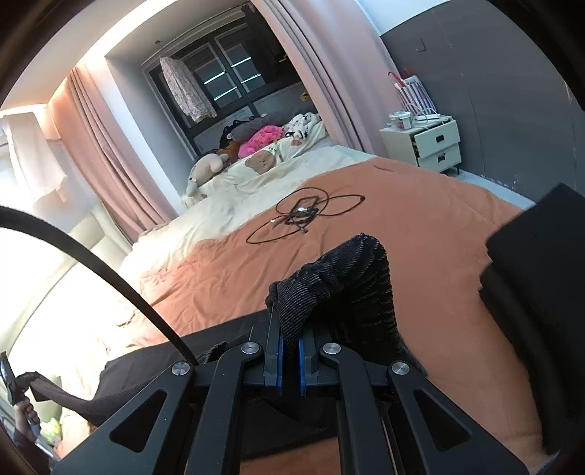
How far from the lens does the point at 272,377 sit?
69 millimetres

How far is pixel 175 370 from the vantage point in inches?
2.52

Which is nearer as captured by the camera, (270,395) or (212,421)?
(212,421)

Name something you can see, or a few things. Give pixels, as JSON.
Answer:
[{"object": "white nightstand", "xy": [428, 146]}, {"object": "looped cable", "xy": [304, 216]}]

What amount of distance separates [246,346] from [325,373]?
0.030m

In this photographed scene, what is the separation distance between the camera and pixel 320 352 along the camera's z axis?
0.256 ft

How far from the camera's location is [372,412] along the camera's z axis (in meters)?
0.049

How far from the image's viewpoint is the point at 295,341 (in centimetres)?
8.9

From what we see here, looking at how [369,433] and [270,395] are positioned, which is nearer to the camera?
[369,433]

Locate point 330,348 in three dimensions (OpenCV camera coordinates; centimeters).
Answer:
(1.6, 3.7, 8.0)

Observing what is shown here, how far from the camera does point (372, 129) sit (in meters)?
1.378

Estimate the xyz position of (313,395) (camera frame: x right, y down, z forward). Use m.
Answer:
(0.009, 0.050, 0.067)

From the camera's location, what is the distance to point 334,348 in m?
0.079

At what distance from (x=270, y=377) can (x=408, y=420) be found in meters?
0.047

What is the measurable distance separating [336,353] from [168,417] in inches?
2.39

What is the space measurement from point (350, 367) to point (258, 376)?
31 mm

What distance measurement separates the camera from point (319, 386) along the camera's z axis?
66mm
